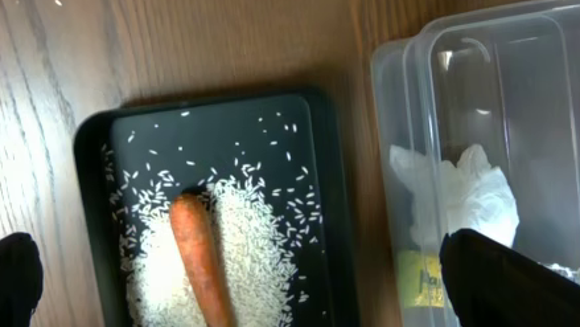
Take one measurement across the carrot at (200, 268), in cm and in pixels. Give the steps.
Actual size ≈ 2.6 cm
Opposite edges: (186, 273), (219, 264)
Apparent size = √((219 - 186)² + (273 - 264)²) = 34 px
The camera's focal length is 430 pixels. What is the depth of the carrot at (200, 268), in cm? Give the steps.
Depth = focal length × actual size / apparent size = 430 × 2.6 / 34 = 32.9 cm
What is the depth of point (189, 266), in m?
0.323
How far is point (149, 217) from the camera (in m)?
0.339
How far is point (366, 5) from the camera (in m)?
0.347
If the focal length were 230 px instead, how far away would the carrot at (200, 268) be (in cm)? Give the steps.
Depth = focal length × actual size / apparent size = 230 × 2.6 / 34 = 17.6 cm
